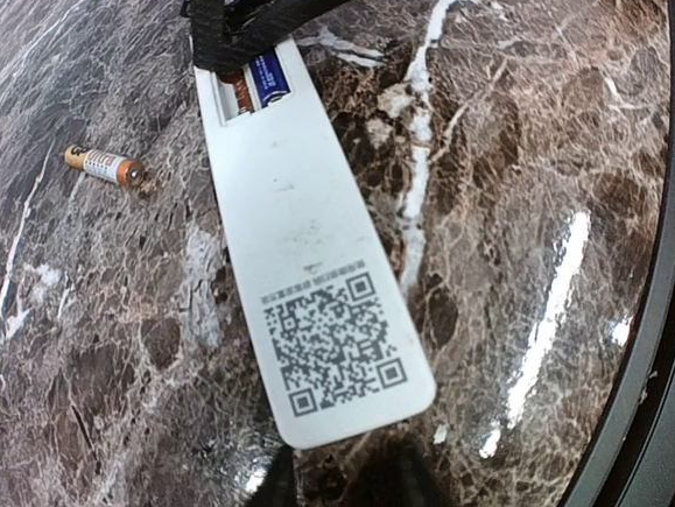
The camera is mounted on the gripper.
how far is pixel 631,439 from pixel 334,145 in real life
119 mm
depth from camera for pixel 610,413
89 mm
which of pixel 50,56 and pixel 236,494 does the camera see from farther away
pixel 50,56
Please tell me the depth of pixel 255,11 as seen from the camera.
118 mm
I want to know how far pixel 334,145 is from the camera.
100 mm
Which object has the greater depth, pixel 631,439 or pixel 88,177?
pixel 88,177
